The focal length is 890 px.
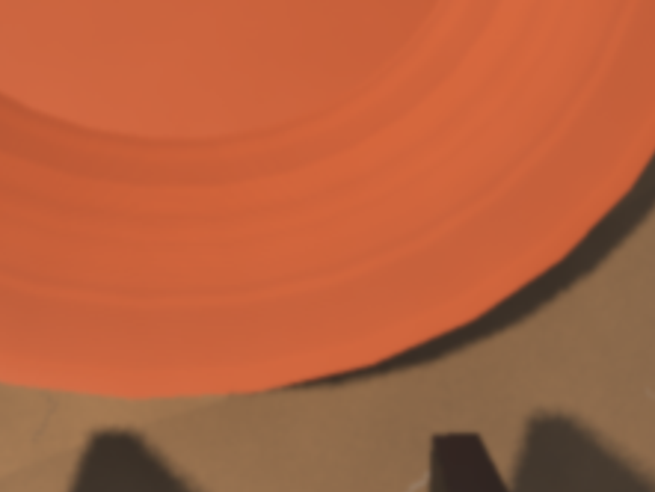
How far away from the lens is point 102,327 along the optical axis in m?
0.116

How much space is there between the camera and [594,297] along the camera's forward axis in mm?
148

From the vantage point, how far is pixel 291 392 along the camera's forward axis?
136 millimetres

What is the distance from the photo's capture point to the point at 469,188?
0.435 feet
